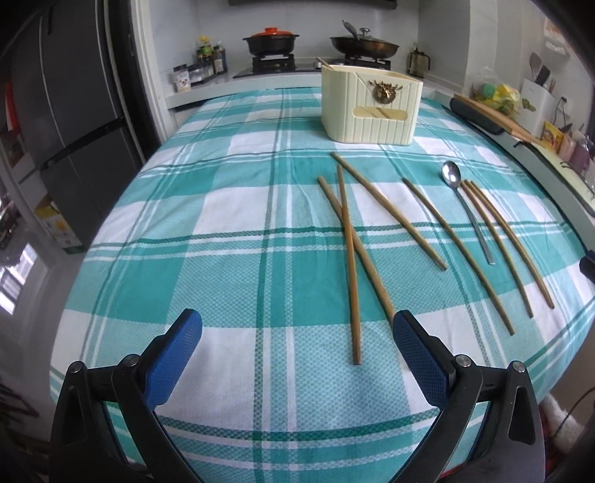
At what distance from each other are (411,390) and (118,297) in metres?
0.26

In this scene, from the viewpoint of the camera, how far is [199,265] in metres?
0.19

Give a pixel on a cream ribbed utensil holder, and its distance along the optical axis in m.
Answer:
(370, 106), 0.292 m

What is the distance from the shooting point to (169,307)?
0.541 ft

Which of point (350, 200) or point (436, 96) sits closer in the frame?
point (350, 200)

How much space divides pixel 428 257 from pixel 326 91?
0.31 meters

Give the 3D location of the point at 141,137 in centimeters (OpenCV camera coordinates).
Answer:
(-57.2, -40.5, 64.2)

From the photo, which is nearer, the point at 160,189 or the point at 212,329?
the point at 212,329

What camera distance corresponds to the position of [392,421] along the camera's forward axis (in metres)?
0.10

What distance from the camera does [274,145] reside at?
34.1cm

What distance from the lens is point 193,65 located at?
0.62 meters

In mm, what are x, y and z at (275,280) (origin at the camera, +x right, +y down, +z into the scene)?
(-16, 28, 181)

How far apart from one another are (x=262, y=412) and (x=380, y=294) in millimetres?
121

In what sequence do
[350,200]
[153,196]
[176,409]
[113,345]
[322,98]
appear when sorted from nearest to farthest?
[176,409] < [113,345] < [350,200] < [153,196] < [322,98]

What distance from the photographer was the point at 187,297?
0.17 meters

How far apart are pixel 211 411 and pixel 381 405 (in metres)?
0.11

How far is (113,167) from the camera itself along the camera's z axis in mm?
709

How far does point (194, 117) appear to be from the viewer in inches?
20.42

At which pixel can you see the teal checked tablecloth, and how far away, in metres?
[223,230], 0.221 metres

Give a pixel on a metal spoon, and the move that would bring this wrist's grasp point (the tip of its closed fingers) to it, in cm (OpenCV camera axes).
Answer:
(467, 208), offset (22.0, -8.3, 10.1)

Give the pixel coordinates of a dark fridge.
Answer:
(74,123)
